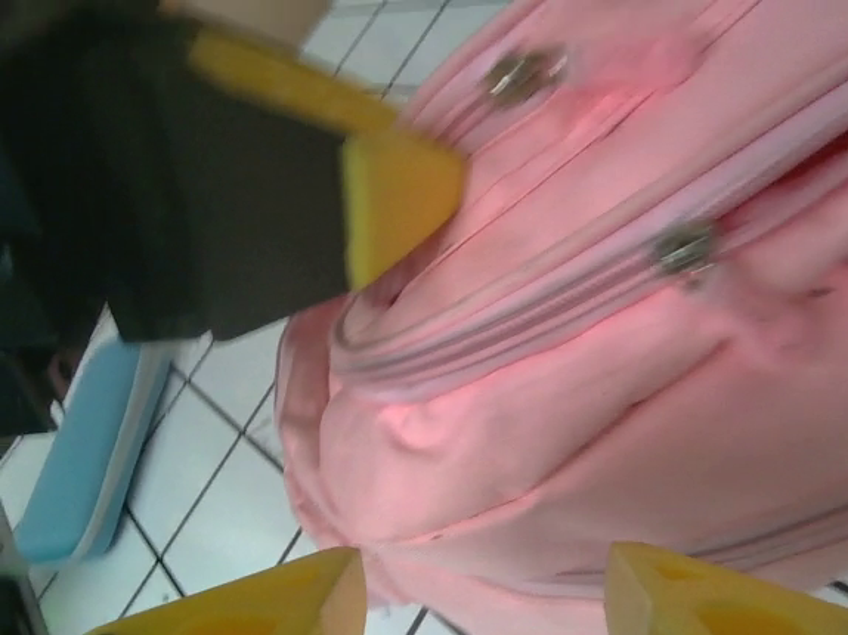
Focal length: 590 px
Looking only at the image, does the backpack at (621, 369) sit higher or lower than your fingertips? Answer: Higher
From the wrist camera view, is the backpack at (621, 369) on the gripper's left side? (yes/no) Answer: No
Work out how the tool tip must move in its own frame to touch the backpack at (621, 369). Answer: 2.5 centimeters right, 2.4 centimeters up, 2.6 centimeters forward
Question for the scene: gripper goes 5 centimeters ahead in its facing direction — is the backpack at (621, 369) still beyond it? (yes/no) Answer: No
